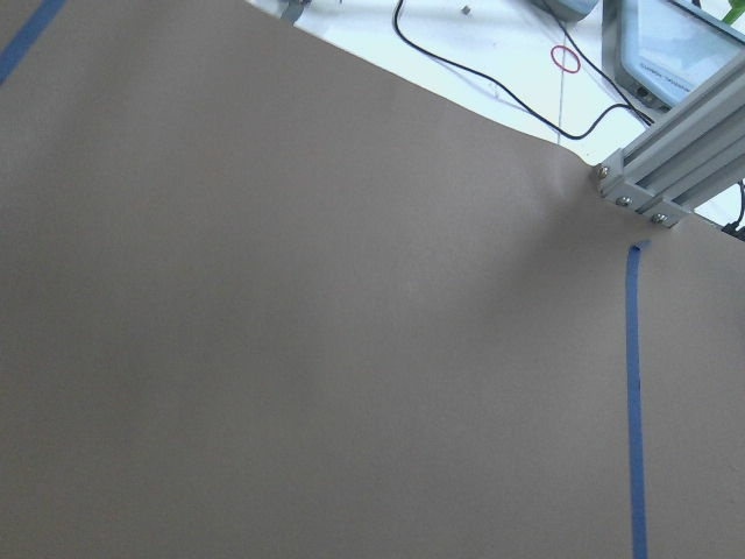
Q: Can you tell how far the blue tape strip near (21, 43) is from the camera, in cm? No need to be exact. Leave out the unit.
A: 29
